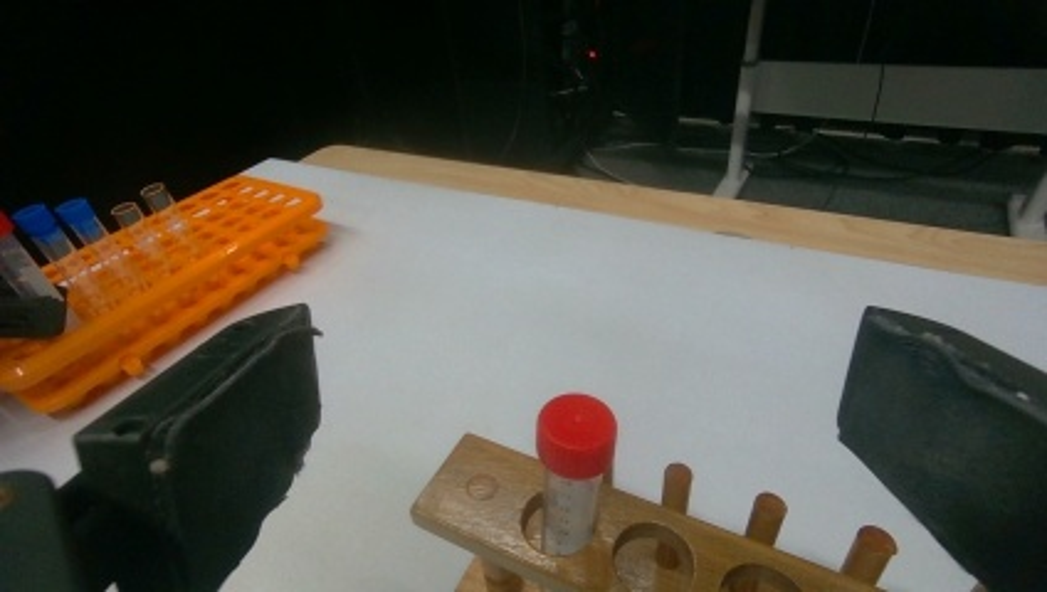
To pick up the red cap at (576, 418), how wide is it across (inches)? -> 0.8 inches.
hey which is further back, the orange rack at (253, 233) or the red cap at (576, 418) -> The orange rack.
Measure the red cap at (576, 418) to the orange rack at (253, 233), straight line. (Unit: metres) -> 0.361 metres.
